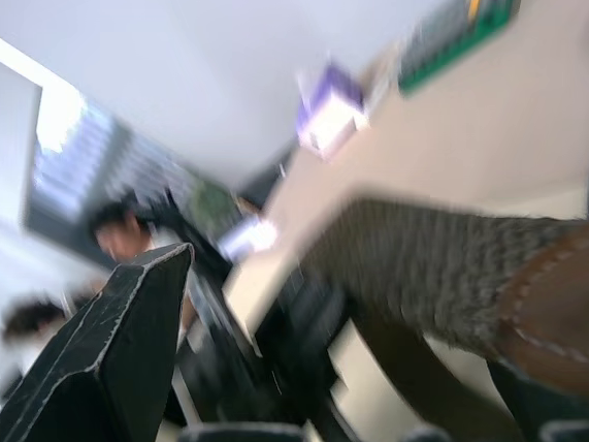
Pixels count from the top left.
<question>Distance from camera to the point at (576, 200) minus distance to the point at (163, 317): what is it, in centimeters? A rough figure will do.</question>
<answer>14 centimetres.</answer>
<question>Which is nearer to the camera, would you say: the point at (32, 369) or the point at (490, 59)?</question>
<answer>The point at (32, 369).</answer>
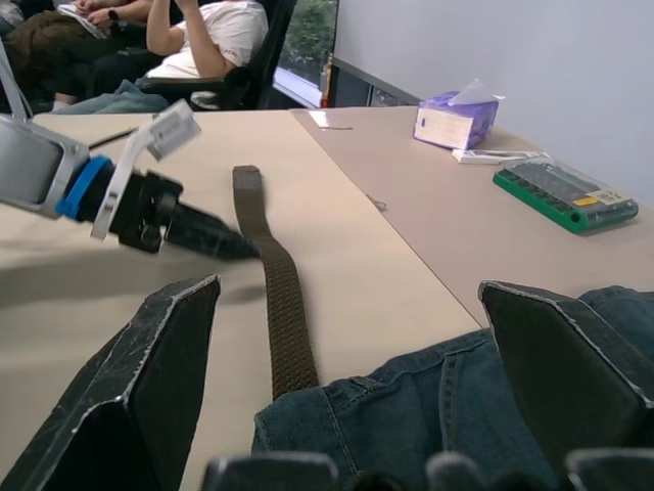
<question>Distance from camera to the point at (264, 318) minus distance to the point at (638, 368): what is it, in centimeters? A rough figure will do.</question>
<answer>26 centimetres.</answer>
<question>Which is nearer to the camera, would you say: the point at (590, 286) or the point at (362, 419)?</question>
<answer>The point at (362, 419).</answer>
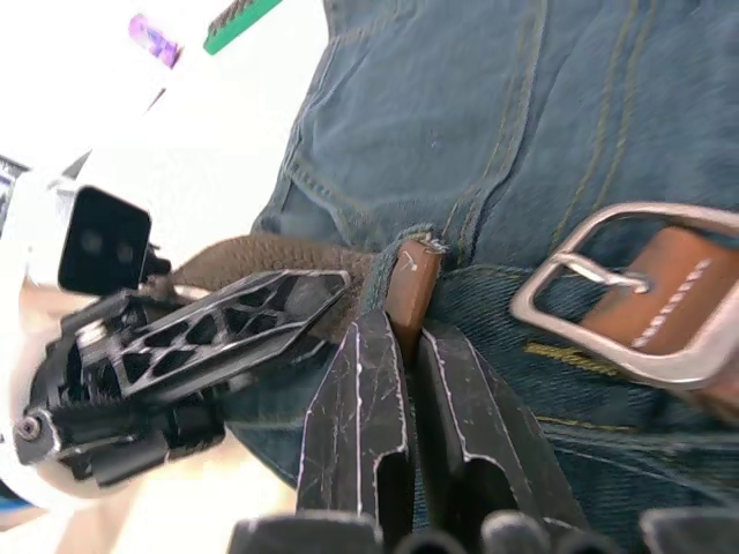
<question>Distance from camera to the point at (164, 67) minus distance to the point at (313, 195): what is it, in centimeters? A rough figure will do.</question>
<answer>35 centimetres.</answer>
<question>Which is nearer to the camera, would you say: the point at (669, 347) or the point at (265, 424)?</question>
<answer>The point at (669, 347).</answer>
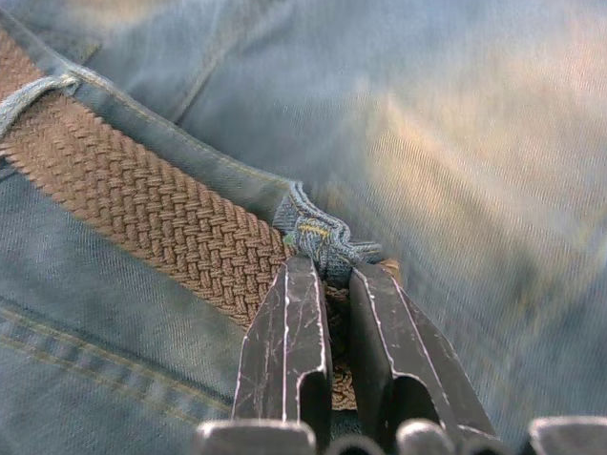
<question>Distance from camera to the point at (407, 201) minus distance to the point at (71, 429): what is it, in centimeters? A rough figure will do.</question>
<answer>3 centimetres.</answer>
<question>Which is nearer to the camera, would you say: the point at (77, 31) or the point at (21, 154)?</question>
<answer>The point at (21, 154).</answer>
